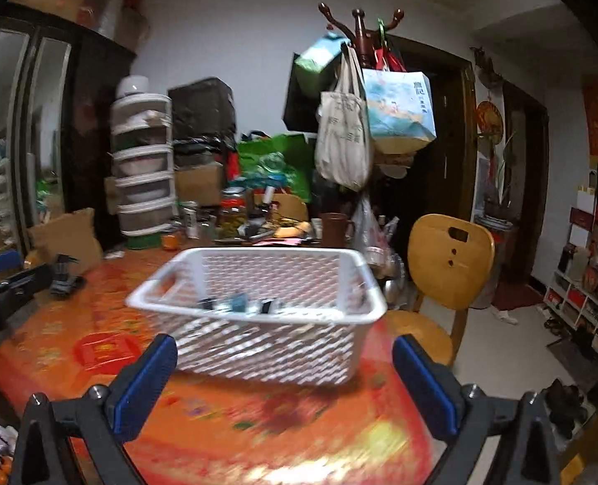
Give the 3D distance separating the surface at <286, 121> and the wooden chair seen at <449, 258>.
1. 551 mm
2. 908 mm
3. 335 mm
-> 2
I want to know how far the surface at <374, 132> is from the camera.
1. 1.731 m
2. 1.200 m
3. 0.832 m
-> 3
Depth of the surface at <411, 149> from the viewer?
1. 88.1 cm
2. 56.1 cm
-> 1
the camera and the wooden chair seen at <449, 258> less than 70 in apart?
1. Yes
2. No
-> 1
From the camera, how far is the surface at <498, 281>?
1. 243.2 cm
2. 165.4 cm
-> 2
